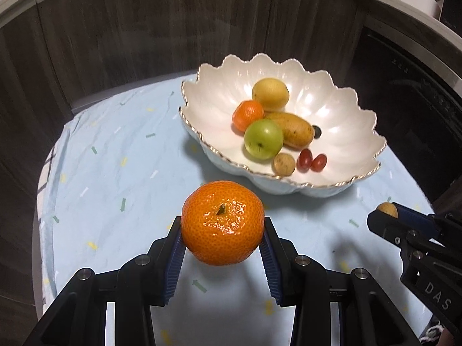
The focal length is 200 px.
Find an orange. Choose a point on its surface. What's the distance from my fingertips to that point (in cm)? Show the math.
Where the fingertips would meet: at (221, 223), depth ≈ 13.1 cm
Orange: at (223, 216), depth ≈ 9.5 cm
Forward = object depth − fingertip depth = 9.5 − 13.1 = -3.6 cm
Right of the fingertips ≈ 0.1 cm
Down from the fingertips ≈ -1.3 cm
Distance = √(forward² + right² + down²) = √((-3.6)² + 0.1² + (-1.3)²) = 3.8 cm
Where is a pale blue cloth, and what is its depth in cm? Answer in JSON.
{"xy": [231, 328], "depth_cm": 14.2}
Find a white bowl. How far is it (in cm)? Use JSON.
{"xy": [350, 143], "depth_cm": 26.4}
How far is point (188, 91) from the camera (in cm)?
25.3
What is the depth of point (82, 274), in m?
0.063
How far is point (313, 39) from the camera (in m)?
0.543
